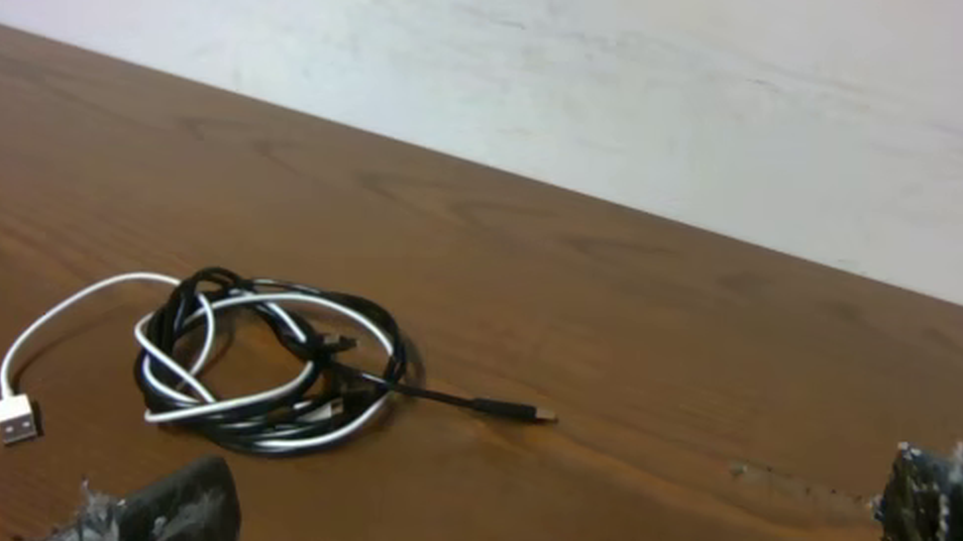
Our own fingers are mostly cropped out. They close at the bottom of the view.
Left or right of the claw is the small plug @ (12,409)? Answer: Left
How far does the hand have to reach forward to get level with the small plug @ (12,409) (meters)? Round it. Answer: Around 0.17m
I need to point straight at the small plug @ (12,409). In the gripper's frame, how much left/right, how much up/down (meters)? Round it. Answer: Left 0.24m; down 0.10m
